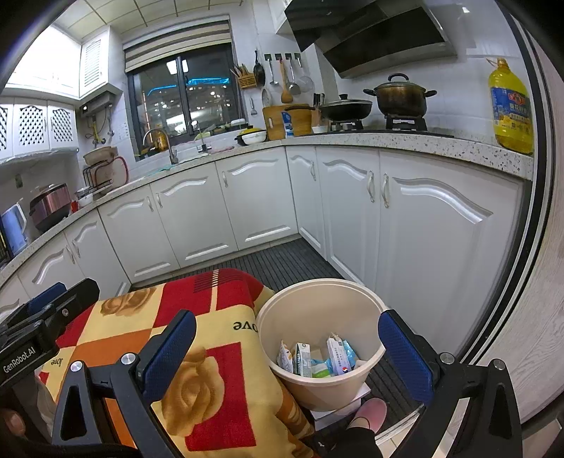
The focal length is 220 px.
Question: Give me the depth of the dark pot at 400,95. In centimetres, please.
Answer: about 57.7 centimetres

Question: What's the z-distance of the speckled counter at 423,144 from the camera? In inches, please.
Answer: about 14.7 inches

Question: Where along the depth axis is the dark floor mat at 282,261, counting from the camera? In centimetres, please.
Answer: about 143.1 centimetres

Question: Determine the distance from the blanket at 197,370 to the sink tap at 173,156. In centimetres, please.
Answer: about 169.7 centimetres

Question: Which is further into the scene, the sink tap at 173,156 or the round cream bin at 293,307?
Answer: the sink tap

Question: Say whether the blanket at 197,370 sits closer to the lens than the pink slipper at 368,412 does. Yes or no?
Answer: yes

